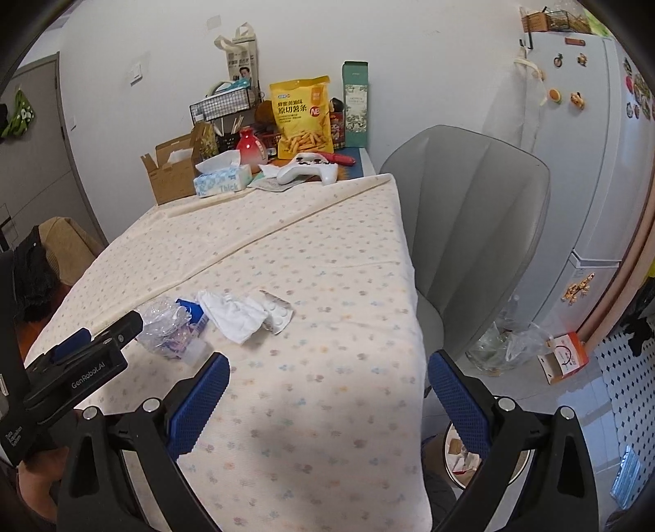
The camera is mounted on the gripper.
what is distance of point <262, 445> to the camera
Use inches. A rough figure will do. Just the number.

7

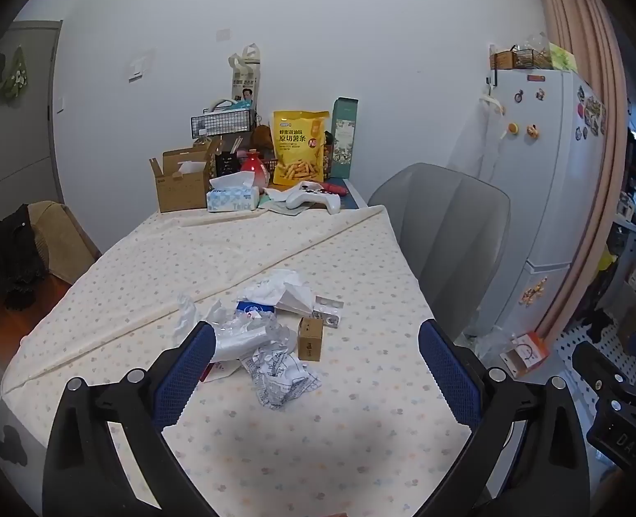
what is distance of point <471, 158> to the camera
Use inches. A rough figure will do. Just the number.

41

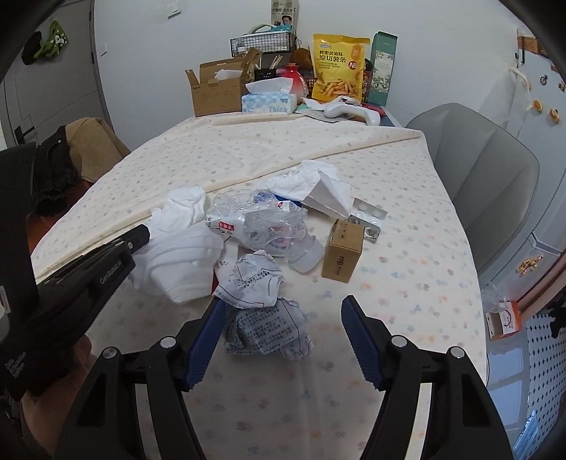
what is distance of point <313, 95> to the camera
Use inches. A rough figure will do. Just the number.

27

